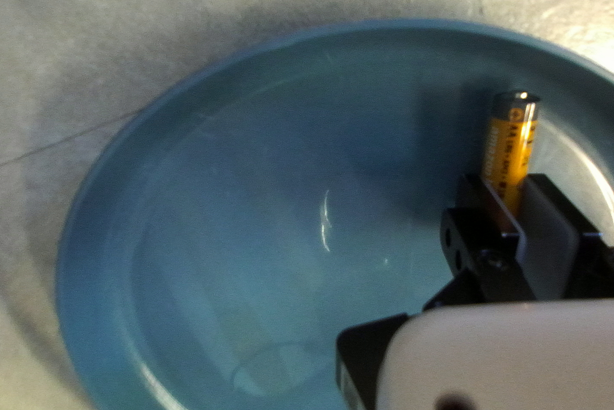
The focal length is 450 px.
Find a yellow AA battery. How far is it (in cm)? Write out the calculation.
Pixel: (510, 140)
Opposite edges: (485, 147), (530, 155)
Apparent size = √((530 - 485)² + (155 - 147)²) = 46 px
Real size ≈ 1.4 cm
Depth = focal length × real size / apparent size = 450 × 1.4 / 46 = 13.7 cm
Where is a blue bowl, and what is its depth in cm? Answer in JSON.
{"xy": [111, 217], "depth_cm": 17.0}
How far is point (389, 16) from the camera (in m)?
0.14
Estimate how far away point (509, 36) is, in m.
0.12
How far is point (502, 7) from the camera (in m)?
0.14
